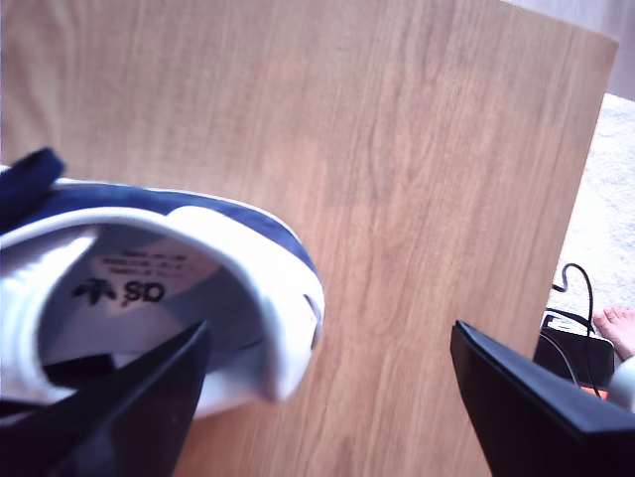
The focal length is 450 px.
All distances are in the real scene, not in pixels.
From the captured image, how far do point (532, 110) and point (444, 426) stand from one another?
175 mm

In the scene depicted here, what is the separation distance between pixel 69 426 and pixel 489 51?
237 mm

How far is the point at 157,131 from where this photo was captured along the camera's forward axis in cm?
21.6

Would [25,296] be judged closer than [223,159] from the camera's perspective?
Yes

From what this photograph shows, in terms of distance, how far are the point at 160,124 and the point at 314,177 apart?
0.08 m

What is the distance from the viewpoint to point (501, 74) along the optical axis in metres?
0.23

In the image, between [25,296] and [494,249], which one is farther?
[494,249]

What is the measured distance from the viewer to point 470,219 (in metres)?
0.24

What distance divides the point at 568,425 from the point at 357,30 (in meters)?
0.20

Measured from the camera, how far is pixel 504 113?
9.24 inches

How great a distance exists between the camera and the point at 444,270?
0.24 m

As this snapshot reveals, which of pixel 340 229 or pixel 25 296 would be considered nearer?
pixel 25 296

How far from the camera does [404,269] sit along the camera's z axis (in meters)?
0.24

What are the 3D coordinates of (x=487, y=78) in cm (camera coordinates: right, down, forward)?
(8.4, -8.2, 23.2)

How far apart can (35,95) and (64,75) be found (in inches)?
0.65

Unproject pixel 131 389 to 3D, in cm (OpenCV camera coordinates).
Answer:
(-3.9, 3.0, 9.1)

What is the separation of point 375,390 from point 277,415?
0.175ft

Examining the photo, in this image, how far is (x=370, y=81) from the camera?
0.738 ft

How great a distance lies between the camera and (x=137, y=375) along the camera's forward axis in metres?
0.10

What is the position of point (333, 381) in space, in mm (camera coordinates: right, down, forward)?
(5, 75, 238)

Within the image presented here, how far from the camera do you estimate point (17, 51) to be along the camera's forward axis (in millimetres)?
205
